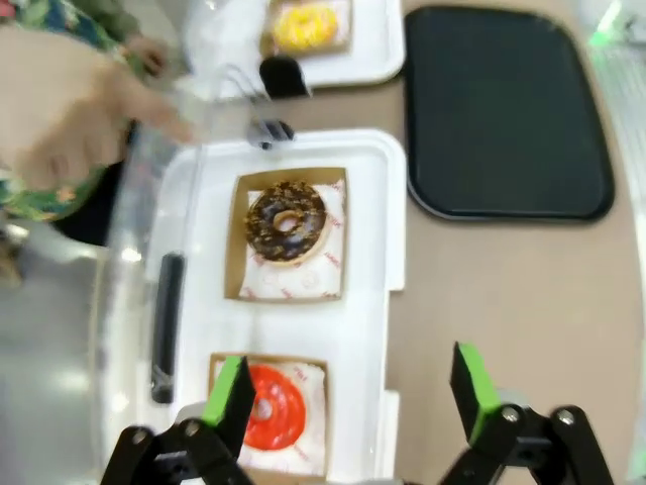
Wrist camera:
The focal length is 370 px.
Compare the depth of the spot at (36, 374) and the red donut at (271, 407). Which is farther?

spot at (36, 374)

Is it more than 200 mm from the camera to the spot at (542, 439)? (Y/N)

N.

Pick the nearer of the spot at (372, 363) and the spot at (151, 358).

spot at (151, 358)

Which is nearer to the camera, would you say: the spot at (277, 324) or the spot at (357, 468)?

spot at (357, 468)

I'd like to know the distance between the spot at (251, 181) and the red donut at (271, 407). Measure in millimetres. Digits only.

252

